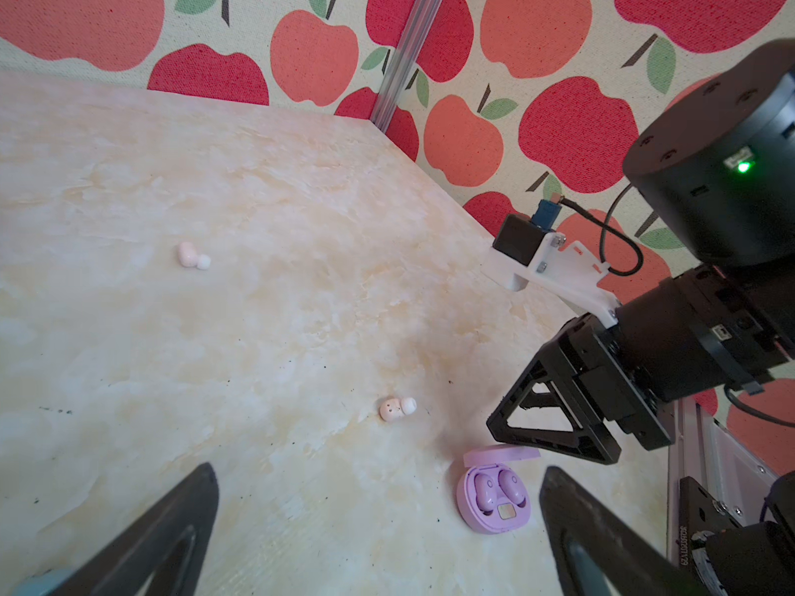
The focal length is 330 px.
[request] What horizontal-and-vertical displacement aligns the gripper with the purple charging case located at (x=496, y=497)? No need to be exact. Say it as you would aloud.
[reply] right three inches, then down five inches
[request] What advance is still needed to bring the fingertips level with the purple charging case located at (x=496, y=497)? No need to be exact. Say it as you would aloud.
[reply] three inches
